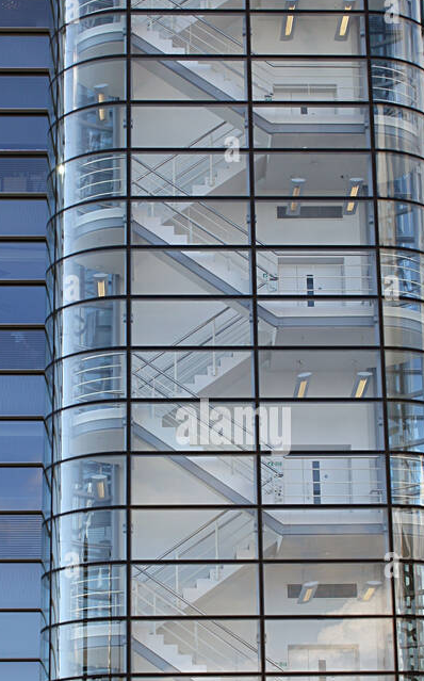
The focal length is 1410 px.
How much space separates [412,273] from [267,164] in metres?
3.63

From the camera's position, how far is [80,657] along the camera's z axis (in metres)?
24.4

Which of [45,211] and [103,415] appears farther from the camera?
[45,211]

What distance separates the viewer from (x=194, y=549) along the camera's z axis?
2492 cm

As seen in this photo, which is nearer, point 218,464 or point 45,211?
point 218,464

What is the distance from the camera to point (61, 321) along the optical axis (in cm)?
2746

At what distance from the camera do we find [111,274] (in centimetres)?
2703

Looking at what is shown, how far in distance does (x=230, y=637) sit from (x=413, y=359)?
6441mm

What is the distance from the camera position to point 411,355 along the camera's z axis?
26685 millimetres

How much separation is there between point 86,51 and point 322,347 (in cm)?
790

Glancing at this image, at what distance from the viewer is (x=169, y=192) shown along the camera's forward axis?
27.5 metres

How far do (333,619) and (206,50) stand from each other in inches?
461

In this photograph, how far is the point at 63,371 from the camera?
27.0m

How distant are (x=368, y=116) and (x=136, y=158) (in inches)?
184

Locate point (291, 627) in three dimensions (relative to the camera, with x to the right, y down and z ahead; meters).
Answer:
(1.39, 5.02, 24.33)

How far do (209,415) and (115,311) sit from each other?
272cm

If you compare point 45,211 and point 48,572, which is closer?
point 48,572

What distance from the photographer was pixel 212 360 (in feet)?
86.1

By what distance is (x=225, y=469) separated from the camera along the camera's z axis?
2545 cm

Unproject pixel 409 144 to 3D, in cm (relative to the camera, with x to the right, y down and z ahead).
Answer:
(395, -389, 2852)

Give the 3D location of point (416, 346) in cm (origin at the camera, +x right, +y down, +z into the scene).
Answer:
(388, 13, 2678)
